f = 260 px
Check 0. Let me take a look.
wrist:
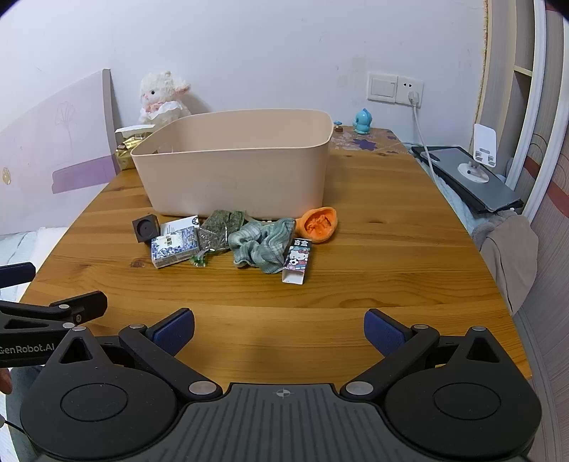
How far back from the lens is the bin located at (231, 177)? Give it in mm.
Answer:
315
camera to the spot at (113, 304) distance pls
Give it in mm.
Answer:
274
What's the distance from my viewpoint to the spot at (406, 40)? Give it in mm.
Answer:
502
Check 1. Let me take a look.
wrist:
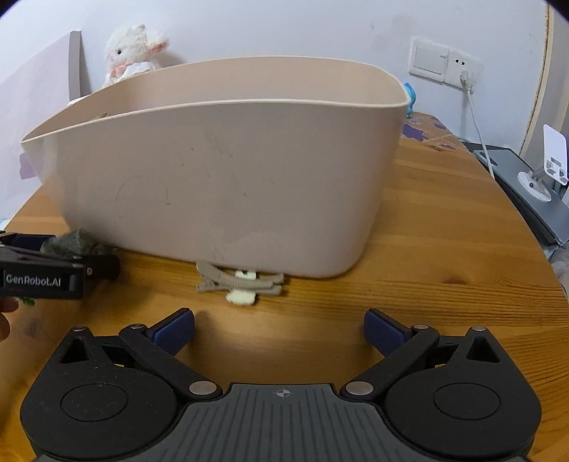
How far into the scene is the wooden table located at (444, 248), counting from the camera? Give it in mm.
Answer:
194
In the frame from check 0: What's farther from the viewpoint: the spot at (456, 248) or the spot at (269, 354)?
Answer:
spot at (456, 248)
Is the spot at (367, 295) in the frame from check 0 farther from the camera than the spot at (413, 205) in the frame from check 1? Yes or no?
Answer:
yes
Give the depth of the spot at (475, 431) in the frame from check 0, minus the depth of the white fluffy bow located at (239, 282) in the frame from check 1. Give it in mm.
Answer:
-129
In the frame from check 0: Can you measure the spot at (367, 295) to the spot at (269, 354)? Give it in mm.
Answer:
122
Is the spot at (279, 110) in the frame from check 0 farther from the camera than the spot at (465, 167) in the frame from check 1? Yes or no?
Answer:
yes
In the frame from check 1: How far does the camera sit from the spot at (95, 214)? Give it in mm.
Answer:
151
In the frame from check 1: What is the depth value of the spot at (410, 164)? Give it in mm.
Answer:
294
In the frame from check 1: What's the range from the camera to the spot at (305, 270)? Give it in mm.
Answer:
158
